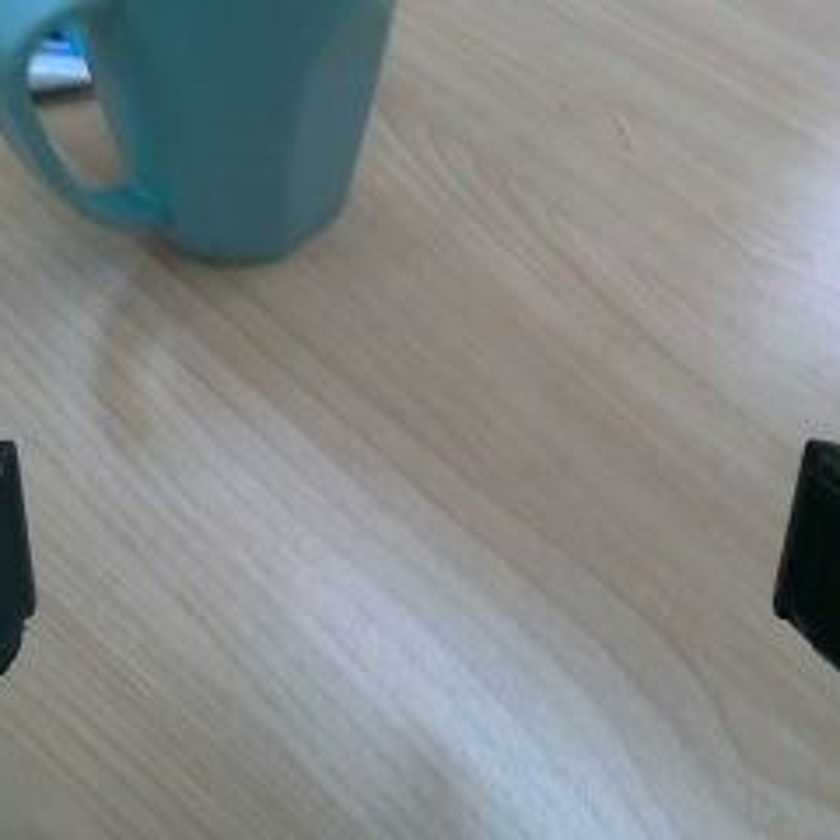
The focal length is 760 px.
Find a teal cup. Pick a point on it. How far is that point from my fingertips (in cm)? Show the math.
Where the fingertips would meet: at (394, 478), depth ≈ 11.2 cm
Teal cup: at (236, 78), depth ≈ 17.5 cm
Ahead = object depth - fingertip depth = 17.5 - 11.2 = 6.3 cm
Right of the fingertips ≈ -3.1 cm
Down from the fingertips ≈ -8.7 cm
Distance = √(ahead² + right² + down²) = √(6.3² + (-3.1)² + (-8.7)²) = 11.2 cm
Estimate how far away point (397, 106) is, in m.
0.282
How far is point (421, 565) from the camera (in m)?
0.194
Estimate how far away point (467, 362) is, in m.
0.227
